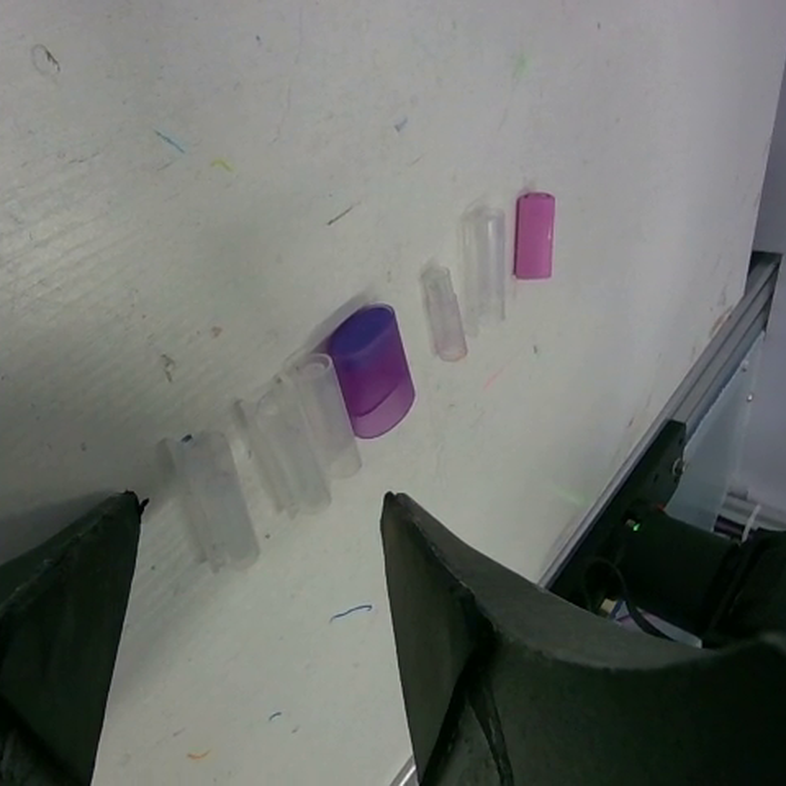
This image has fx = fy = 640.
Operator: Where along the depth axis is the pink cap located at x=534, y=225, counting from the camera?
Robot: around 23.3 cm
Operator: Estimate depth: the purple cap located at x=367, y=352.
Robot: around 17.5 cm
